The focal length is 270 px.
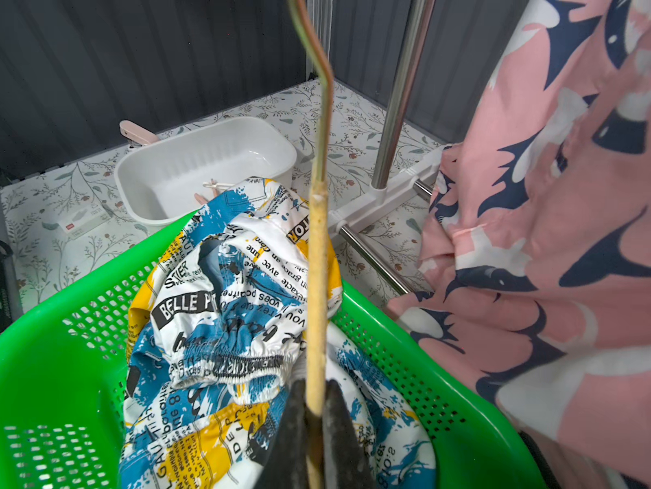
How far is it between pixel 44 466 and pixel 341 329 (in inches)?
9.21

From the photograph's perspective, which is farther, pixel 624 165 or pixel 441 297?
pixel 441 297

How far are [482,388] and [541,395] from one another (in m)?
0.03

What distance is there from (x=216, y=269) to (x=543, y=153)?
0.917ft

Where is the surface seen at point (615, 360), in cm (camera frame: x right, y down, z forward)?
(11.5, 4.3, 11.2)

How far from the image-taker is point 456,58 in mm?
517

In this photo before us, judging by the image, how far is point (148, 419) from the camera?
8.47 inches

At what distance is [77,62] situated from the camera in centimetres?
45.2

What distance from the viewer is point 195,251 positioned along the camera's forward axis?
0.23 m

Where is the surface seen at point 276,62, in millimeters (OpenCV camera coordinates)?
(-127, -433, 687)

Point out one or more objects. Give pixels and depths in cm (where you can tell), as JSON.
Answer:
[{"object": "green basket", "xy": [45, 339], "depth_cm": 22.6}, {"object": "beige hanger", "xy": [317, 262]}, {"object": "pink clothespin", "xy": [139, 133], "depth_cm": 46.0}]

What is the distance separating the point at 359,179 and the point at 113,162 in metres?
0.44

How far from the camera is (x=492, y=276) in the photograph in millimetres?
204

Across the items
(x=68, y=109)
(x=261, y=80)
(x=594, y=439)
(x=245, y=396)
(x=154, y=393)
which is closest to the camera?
(x=594, y=439)

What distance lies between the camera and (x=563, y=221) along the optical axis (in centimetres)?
15.3

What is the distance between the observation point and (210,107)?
0.64 meters

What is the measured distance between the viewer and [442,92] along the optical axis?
56.4cm

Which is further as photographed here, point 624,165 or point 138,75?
point 138,75
